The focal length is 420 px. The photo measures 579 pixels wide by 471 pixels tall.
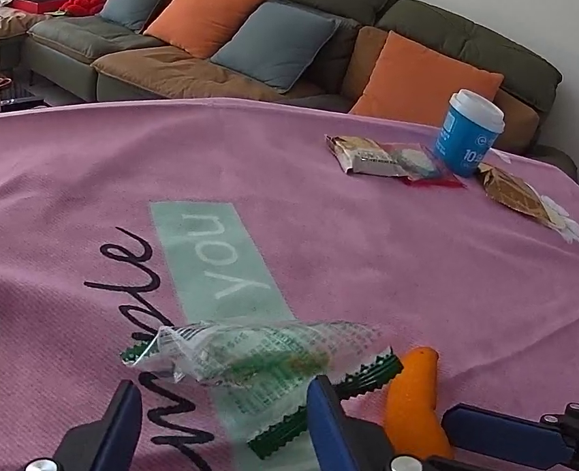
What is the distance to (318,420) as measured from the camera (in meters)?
0.103

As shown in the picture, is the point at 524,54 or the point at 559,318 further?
the point at 524,54

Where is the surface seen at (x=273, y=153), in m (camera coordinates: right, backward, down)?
(-0.010, -0.297, -0.058)

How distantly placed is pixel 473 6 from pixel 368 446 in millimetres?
1768

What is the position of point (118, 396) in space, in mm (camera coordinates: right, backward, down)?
(-42, -93, 40)

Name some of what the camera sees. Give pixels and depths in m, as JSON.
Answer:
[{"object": "brown packet", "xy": [520, 192], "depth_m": 0.385}, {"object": "peel", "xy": [413, 407], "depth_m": 0.146}, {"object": "blue paper cup", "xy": [471, 133], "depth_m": 0.367}]

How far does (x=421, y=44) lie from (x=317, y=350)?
149.3cm

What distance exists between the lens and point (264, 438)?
0.427ft

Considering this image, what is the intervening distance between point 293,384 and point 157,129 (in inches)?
8.02

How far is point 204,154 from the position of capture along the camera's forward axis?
272 mm

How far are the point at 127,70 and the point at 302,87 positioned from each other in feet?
2.057

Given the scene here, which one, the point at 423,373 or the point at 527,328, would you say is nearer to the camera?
the point at 423,373

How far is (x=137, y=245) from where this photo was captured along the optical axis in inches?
7.50

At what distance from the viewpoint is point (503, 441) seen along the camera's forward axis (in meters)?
0.137

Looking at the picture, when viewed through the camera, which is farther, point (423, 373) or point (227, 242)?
point (227, 242)

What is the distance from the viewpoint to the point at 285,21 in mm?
1419

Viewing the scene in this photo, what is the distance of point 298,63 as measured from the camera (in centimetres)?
141.4

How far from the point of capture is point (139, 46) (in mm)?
1535
